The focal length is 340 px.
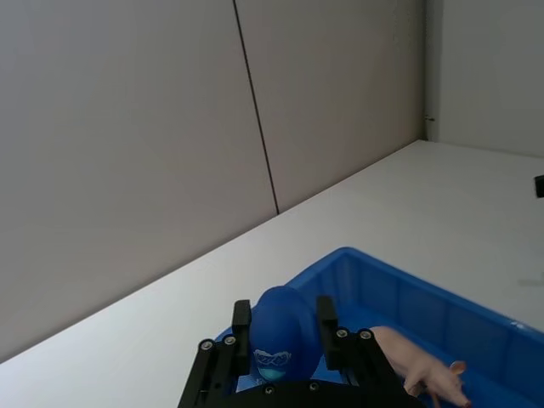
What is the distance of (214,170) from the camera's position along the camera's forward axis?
20.17 inches

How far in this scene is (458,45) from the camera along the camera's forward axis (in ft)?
2.098

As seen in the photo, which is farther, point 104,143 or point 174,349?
point 104,143

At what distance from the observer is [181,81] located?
44.7 centimetres

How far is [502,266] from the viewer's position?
39.4cm

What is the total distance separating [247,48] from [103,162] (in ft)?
0.848

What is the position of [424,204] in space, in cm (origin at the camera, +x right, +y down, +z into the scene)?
(24.6, 0.9, 54.4)

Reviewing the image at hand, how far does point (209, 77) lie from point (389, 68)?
1.288ft

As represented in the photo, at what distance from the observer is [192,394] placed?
135 mm

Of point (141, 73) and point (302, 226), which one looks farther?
point (302, 226)

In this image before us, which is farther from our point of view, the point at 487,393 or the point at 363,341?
the point at 487,393

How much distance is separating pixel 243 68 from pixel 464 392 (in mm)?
463

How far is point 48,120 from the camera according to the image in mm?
372

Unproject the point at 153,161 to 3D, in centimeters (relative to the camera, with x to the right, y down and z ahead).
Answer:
(-16.3, -5.0, 45.4)

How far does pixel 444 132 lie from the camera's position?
733 mm

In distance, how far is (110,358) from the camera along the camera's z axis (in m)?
0.373

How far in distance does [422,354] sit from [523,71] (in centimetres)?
55.5

